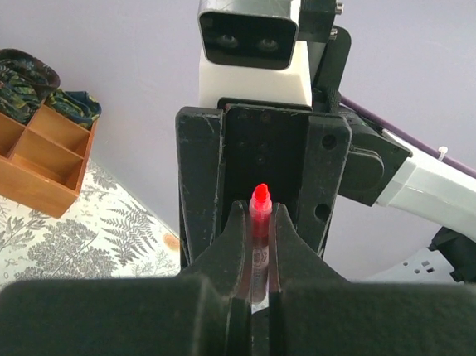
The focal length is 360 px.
Moving straight along its axis, the tool tip reaches the level of the wooden tray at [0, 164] after 0.186 m.
The side of the gripper that the wooden tray is on is the left.
